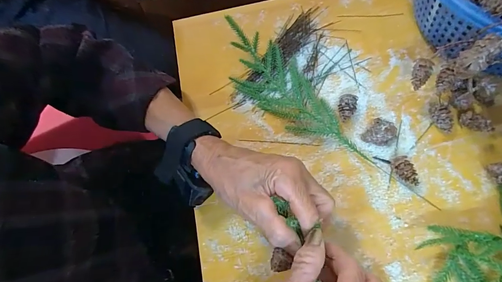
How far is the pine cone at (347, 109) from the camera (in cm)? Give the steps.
Opposite edges: (347, 93), (347, 120)
True span ≈ 3.4 cm
Span in the image = 120 - 93 = 27 px
Focal length ≈ 290 px
Depth = focal length · true span / span in the image = 290 · 3.4 / 27 = 36.5 cm
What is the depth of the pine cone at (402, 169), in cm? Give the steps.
Opposite edges: (393, 158), (417, 185)
True span ≈ 4.1 cm
Span in the image = √((417 - 393)² + (185 - 158)²) = 36 px
Depth = focal length · true span / span in the image = 290 · 4.1 / 36 = 33.0 cm
